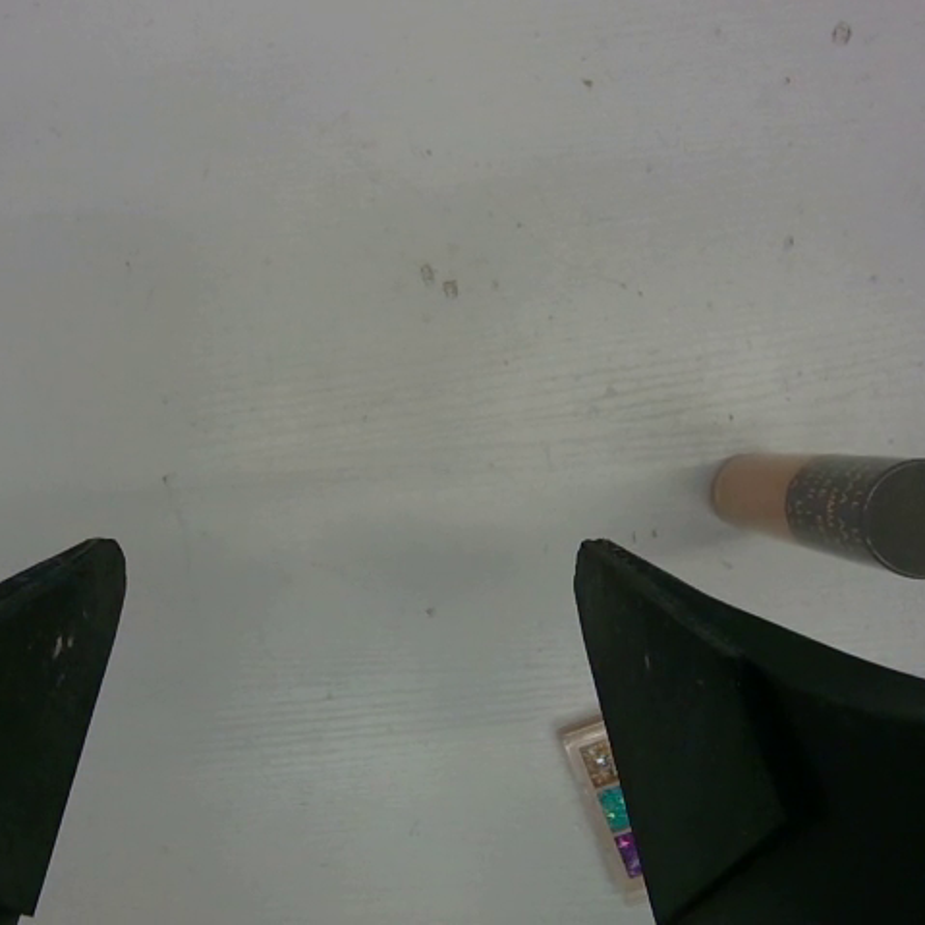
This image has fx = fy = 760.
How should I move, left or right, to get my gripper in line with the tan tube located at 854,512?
Right.
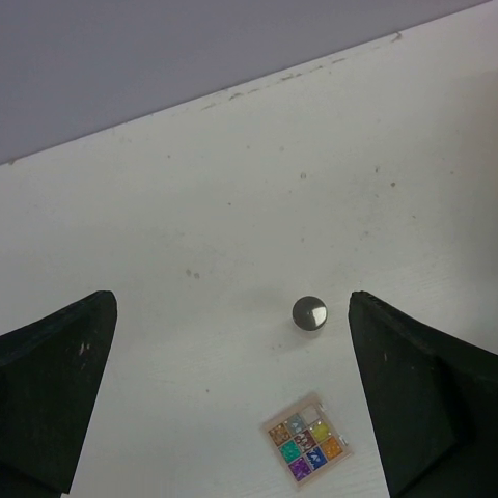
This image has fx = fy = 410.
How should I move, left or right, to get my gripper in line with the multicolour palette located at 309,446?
Right.
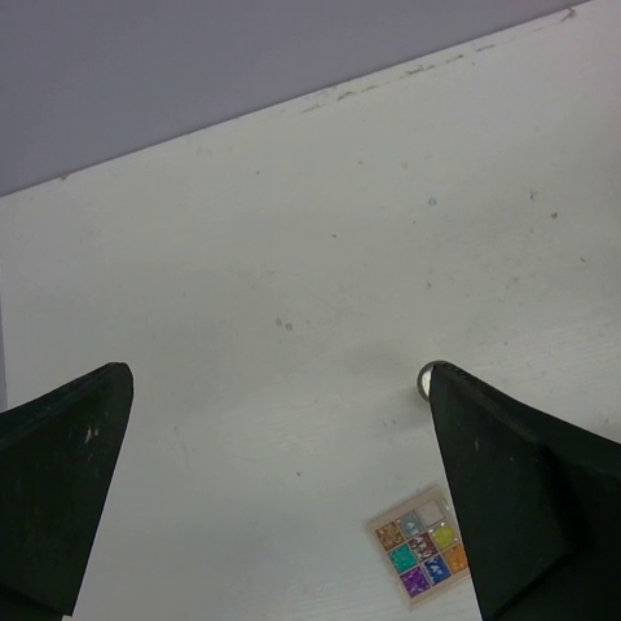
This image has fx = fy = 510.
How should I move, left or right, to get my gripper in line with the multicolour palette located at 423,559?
Right.
